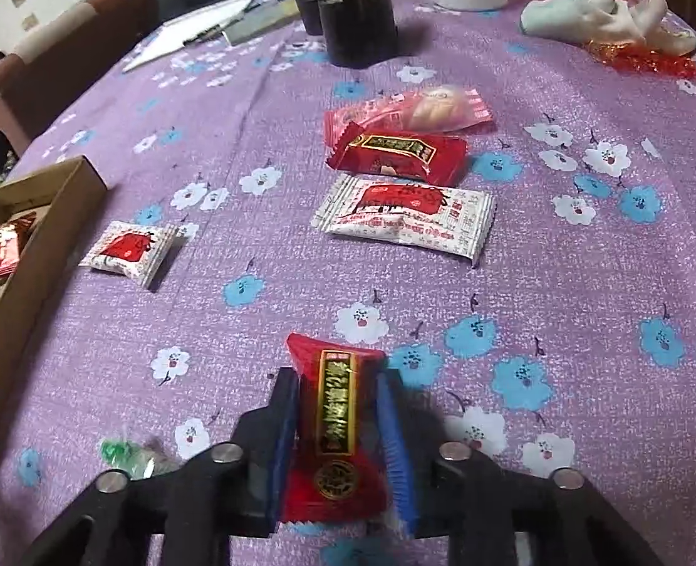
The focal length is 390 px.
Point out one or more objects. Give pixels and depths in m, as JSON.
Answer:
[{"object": "tray", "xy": [29, 249], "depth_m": 0.183}, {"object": "long white-red packet", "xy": [408, 218], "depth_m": 0.157}, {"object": "pink packet", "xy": [423, 108], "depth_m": 0.195}, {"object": "small white-red packet", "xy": [132, 252], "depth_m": 0.189}, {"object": "red snack packet", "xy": [337, 431], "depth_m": 0.110}, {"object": "crumpled cloth", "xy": [608, 17], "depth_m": 0.190}]

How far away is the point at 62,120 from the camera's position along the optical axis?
0.411m

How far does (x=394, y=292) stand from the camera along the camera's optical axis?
154 mm

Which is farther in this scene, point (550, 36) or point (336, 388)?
point (550, 36)

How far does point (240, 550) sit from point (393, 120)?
0.214 meters

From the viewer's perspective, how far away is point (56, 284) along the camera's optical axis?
0.209 m

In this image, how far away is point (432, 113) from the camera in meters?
0.193

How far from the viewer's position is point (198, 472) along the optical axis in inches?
2.71

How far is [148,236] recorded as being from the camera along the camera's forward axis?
0.194m

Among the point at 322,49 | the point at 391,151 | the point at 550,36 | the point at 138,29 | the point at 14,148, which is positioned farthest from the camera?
the point at 138,29

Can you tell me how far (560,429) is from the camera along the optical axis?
11.0 centimetres

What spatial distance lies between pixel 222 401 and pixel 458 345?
94 millimetres

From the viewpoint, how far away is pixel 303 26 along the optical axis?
1.189ft

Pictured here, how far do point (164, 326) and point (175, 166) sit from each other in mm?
134

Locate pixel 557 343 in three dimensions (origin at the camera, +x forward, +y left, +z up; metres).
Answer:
(0.126, -0.077, -0.022)

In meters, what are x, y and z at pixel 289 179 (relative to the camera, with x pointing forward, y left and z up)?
(0.208, 0.033, 0.058)

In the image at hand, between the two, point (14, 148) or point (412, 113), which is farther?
point (14, 148)

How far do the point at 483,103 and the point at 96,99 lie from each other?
51.2cm
